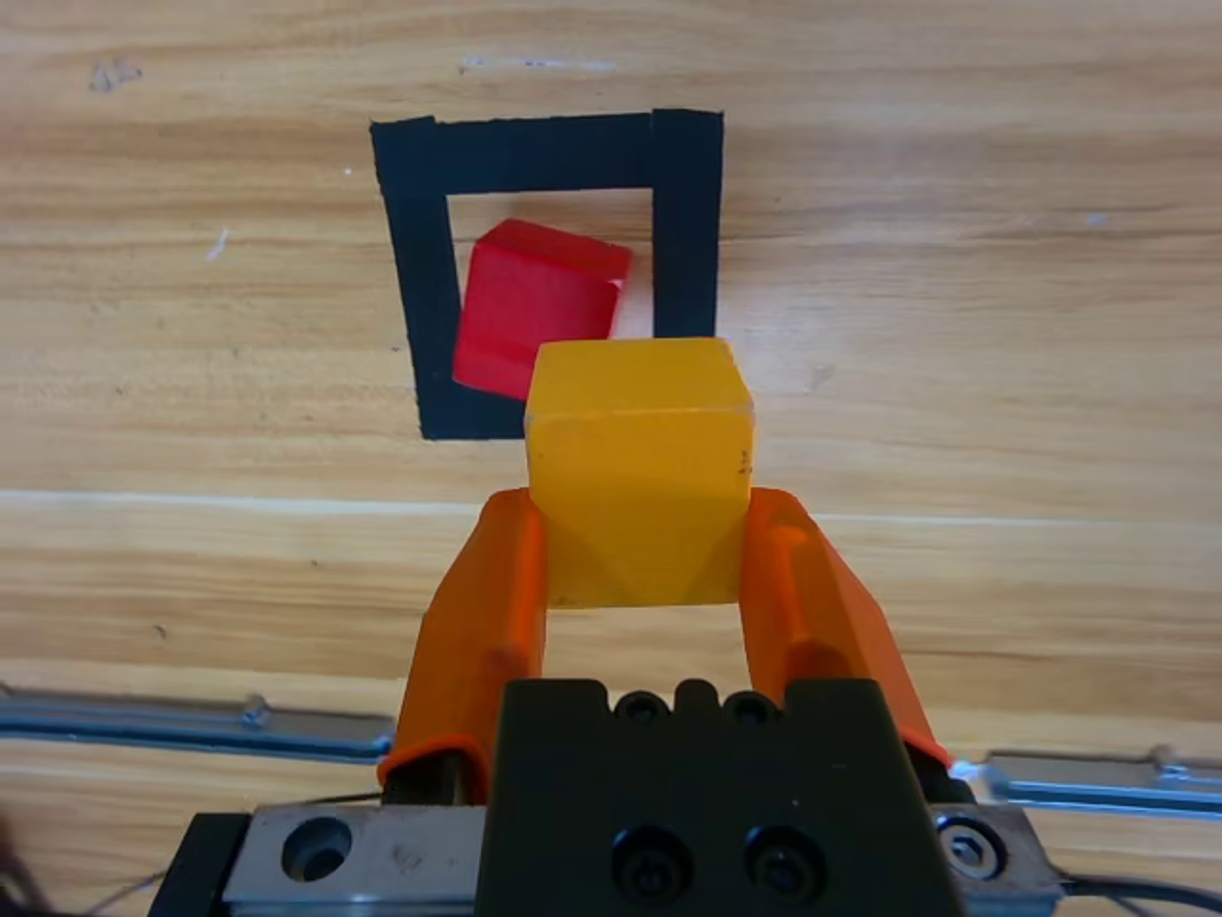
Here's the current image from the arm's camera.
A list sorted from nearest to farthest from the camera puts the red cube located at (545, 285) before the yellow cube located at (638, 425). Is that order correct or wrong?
Wrong
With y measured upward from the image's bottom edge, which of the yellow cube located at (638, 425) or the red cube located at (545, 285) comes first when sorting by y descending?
The red cube
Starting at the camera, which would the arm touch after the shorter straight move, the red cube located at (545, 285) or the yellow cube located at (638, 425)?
The yellow cube
